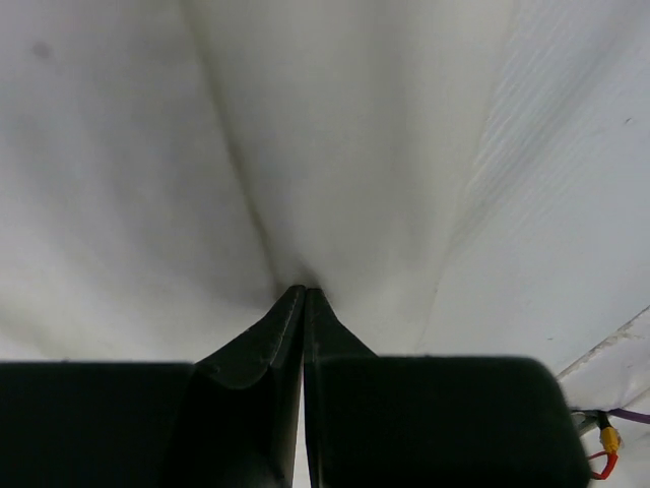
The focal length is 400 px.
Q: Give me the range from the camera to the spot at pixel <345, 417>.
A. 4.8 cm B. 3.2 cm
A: B. 3.2 cm
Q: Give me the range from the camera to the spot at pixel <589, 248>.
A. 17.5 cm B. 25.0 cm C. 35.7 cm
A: A. 17.5 cm
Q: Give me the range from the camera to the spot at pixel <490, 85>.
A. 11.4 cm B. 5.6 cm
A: A. 11.4 cm
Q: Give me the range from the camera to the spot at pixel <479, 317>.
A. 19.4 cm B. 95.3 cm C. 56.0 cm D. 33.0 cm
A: A. 19.4 cm
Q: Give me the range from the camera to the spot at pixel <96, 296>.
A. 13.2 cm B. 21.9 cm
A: A. 13.2 cm
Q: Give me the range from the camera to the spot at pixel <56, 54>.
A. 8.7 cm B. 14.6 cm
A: A. 8.7 cm
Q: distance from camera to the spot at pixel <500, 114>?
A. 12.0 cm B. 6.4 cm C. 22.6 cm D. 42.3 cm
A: A. 12.0 cm
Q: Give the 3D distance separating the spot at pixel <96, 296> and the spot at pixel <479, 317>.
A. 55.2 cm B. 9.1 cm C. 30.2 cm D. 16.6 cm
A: D. 16.6 cm
